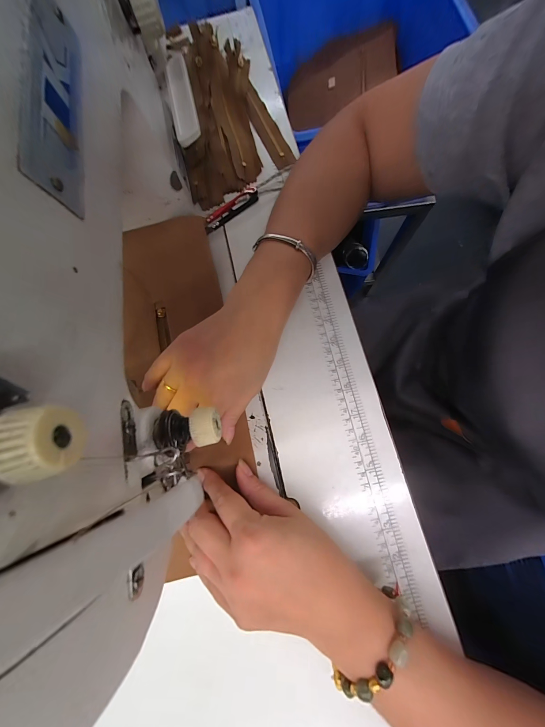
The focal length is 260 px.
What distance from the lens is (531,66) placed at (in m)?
0.15

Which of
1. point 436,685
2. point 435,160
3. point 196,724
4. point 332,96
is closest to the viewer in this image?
point 436,685

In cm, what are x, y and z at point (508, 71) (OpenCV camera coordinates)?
(14.8, -18.3, 16.2)

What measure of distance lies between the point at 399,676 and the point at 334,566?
0.209 ft

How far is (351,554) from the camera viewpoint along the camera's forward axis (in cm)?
22.8

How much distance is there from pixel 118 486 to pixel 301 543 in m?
0.15

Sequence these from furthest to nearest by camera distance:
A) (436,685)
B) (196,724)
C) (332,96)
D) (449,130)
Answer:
(332,96), (196,724), (449,130), (436,685)

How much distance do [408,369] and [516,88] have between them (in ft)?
0.98

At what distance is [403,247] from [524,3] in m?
0.68

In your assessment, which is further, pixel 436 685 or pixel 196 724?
pixel 196 724

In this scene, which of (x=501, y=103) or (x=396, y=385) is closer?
(x=501, y=103)

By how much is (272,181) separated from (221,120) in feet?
0.32

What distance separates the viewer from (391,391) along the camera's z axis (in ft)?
1.30

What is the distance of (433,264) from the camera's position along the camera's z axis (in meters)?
0.82

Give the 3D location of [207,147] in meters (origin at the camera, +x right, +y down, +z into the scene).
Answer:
(-0.077, -0.256, 0.306)

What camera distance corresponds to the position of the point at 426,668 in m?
0.16

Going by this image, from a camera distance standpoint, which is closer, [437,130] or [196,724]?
[437,130]

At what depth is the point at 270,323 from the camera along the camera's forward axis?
0.706 ft

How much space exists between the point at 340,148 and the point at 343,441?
0.28 meters

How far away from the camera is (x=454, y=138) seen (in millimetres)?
192

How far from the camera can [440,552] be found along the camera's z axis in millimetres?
297

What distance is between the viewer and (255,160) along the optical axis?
1.028 ft

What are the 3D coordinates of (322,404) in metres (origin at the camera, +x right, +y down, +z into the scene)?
(0.050, 0.041, 0.259)
